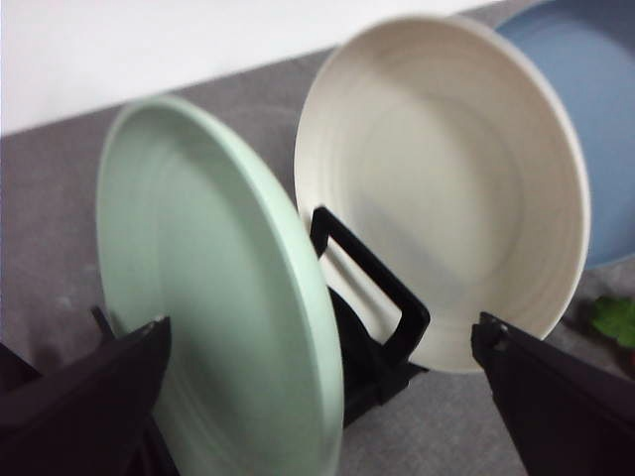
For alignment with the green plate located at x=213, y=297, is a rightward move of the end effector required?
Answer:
No
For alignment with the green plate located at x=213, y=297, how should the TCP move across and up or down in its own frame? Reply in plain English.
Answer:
The sideways and vertical offset from the gripper's axis to the green plate located at x=213, y=297 is 2.0 in to the left and 1.1 in down.
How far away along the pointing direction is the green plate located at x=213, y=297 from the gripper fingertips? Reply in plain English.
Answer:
The fingertips would draw even with the green plate located at x=213, y=297 after a forward move of 2.8 in.
